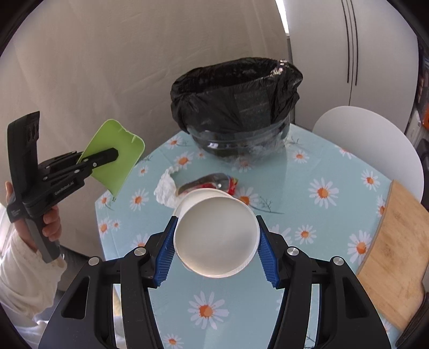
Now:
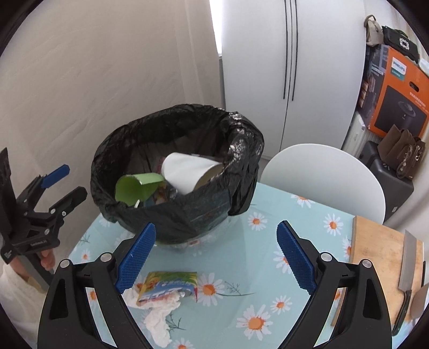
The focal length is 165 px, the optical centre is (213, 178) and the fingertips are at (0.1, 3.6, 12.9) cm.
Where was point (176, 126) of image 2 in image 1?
[242, 74]
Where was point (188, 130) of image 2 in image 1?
[251, 77]
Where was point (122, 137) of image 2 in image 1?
[197, 75]
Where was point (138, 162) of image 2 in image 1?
[209, 94]
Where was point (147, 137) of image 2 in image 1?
[218, 80]
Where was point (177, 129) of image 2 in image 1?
[242, 76]
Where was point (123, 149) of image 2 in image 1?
[197, 84]
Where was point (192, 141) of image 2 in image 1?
[254, 85]
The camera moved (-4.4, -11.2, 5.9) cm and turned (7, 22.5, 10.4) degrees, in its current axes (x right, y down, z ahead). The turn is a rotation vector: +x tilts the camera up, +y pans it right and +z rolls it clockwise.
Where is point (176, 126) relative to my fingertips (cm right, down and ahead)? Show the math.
Match in image 1: (242, 74)
Lens distortion: too large to triangulate
Estimated depth ≈ 32.4 cm
Right of the camera ≈ -7.7 cm
Down from the camera ≈ -10.8 cm
Offset = (right, down, depth) − fingertips = (-7.7, -10.8, 32.4) − (0.1, 3.6, 12.9) = (-7.8, -14.4, 19.5) cm
If I closed now, would that point be between the fingertips? no
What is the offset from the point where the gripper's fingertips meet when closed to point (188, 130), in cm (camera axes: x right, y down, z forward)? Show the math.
Match in image 1: (251, 77)
Lens distortion: too large to triangulate
Estimated depth ≈ 33.1 cm
Right of the camera ≈ -5.4 cm
Down from the camera ≈ -9.9 cm
Offset = (right, down, depth) − fingertips = (-5.4, -9.9, 33.1) − (0.1, 3.6, 12.9) = (-5.5, -13.5, 20.2) cm
If I closed now, would that point be between the fingertips? no
